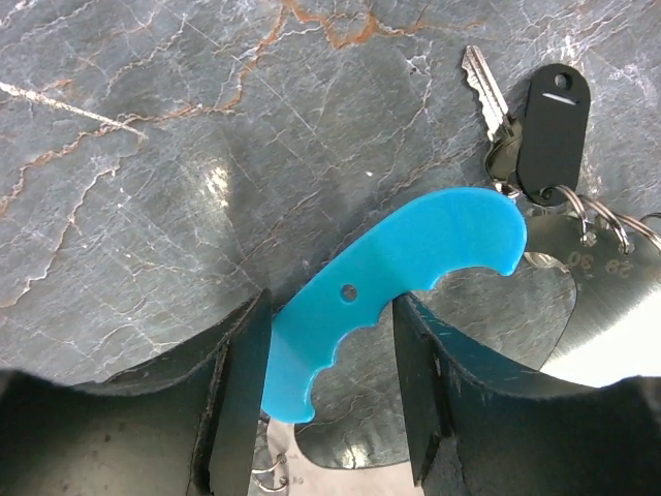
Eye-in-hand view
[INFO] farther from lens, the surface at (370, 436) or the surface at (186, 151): the surface at (370, 436)
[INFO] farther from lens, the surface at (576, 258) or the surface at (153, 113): the surface at (576, 258)
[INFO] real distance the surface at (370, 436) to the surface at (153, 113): 15 cm
